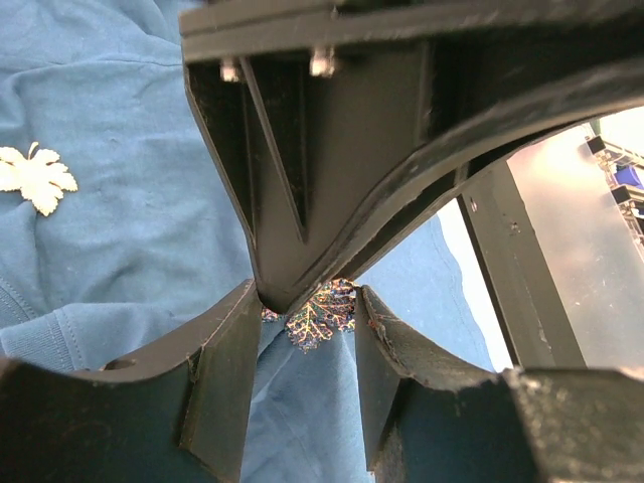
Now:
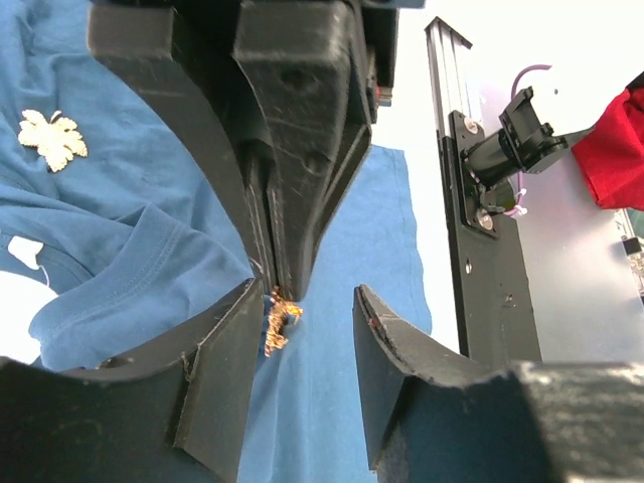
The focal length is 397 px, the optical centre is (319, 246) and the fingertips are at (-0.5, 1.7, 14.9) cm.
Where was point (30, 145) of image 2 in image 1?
[12, 189]
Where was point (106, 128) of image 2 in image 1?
[92, 153]
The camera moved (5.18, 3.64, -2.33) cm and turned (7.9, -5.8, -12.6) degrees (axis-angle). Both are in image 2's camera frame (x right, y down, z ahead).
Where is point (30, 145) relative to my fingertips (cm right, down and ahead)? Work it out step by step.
Same point in image 1: (12, 189)
Lens distortion: small
Without the rotation = (12, 189) rotated by (-7.9, 5.8, 12.6) degrees = (89, 190)
Parallax in x = 89 - 30 = 59 px
Pixels from centre = 89 - 319 = -230 px
Depth = (focal length * move right - pixels from centre * move ahead) / parallax = (397 * 5.18 - (-230) * (-2.33)) / 59 = (2056.46 - 535.9) / 59 = 1520.56 / 59 = 25.8 cm
Right of the camera ≈ -19.1 cm
Down from the camera ≈ -6.7 cm
Offset = (right, down, depth) - fingertips = (-19.1, -6.7, 25.8) - (-0.5, 1.7, 14.9) = (-18.6, -8.4, 10.9) cm
Between the fingers? no
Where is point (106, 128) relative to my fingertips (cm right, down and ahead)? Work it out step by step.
Same point in image 1: (92, 153)
Lens distortion: small
Without the rotation = (92, 153) rotated by (-7.9, 5.8, 12.6) degrees = (165, 173)
Parallax in x = 165 - 106 = 59 px
Pixels from centre = 165 - 319 = -154 px
Depth = (focal length * move right - pixels from centre * move ahead) / parallax = (397 * 5.18 - (-154) * (-2.33)) / 59 = (2056.46 - 358.82) / 59 = 1697.64 / 59 = 28.8 cm
Right of the camera ≈ -15.7 cm
Down from the camera ≈ -8.7 cm
Offset = (right, down, depth) - fingertips = (-15.7, -8.7, 28.8) - (-0.5, 1.7, 14.9) = (-15.2, -10.4, 13.9) cm
Between the fingers? no
